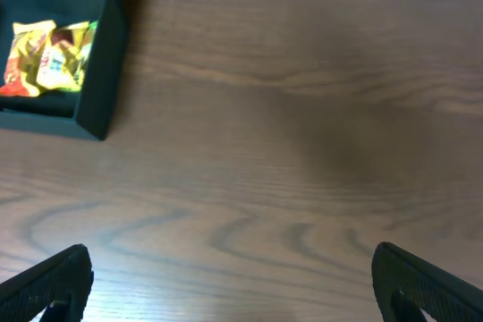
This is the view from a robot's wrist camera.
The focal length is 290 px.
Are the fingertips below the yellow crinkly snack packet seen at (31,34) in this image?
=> Yes.
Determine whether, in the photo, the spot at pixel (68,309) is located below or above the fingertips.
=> Below.
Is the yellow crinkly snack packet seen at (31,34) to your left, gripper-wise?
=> Yes.
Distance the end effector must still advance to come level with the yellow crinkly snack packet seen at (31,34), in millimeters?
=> 324
